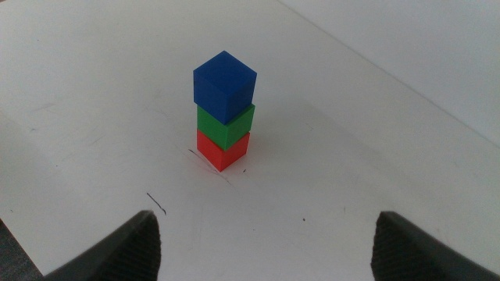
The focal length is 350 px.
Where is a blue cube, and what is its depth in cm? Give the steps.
Pixel: (224, 77)
Opposite edges: (198, 67), (248, 105)
Span in pixels = √((248 - 198)² + (105 - 67)²) = 63 px
True span ≈ 7.3 cm
Distance = focal length × true span / span in pixels = 350 × 7.3 / 63 = 40.6 cm
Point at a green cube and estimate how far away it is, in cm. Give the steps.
Pixel: (224, 135)
Opposite edges: (198, 128), (250, 127)
Span in pixels = √((250 - 198)² + (128 - 127)²) = 52 px
True span ≈ 6.6 cm
Distance = focal length × true span / span in pixels = 350 × 6.6 / 52 = 44.4 cm
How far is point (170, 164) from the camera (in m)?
0.479
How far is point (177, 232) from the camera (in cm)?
42.5
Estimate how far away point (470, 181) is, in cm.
52.2
